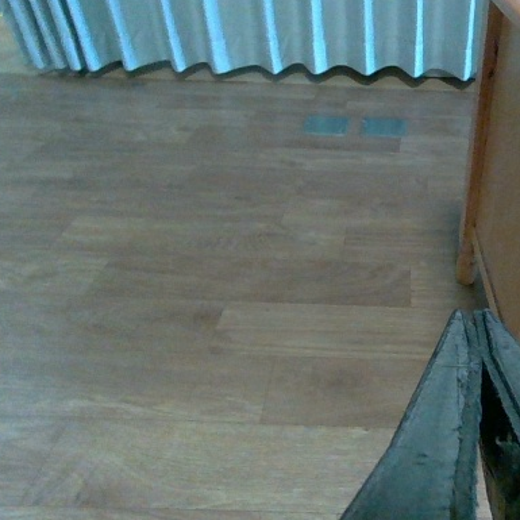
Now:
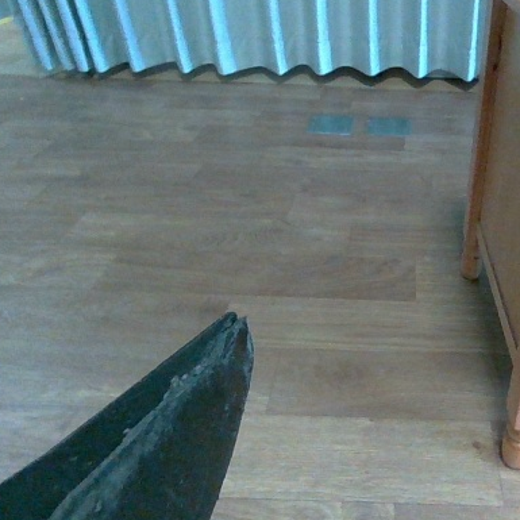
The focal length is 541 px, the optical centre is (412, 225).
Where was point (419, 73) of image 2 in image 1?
[415, 72]
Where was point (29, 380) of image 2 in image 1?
[19, 389]
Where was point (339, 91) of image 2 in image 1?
[334, 90]
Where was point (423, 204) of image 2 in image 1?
[418, 207]
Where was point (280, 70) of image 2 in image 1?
[274, 69]
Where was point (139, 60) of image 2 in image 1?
[132, 58]
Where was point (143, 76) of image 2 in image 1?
[136, 75]
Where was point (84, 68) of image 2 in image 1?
[76, 66]
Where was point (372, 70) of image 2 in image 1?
[367, 70]
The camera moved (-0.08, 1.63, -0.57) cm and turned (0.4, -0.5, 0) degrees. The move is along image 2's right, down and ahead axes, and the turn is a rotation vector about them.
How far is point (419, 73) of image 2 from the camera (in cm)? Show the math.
Same point in image 1: (415, 72)
Lens distortion: small
With the camera's turn undone = (415, 72) rotated by (-0.4, 0.5, 0) degrees = (420, 76)
Disparity in y = 76 − 73 = 3 px, too small to triangulate
Depth ≈ 201.4 cm
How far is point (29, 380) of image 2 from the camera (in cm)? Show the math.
Same point in image 1: (19, 389)
Lens distortion: too large to triangulate
Depth ≈ 77.7 cm
